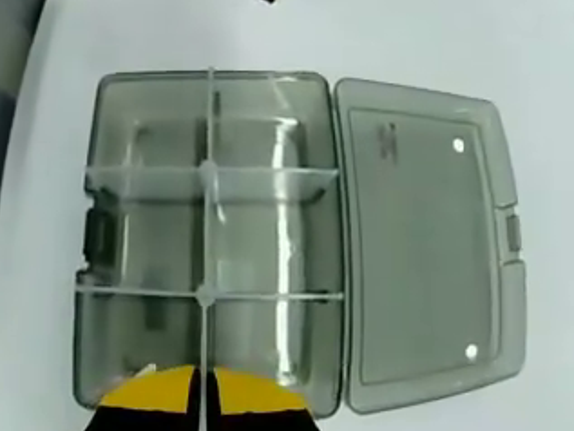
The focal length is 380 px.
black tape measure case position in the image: no black tape measure case in view
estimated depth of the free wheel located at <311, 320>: no free wheel in this image
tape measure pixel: not in this picture
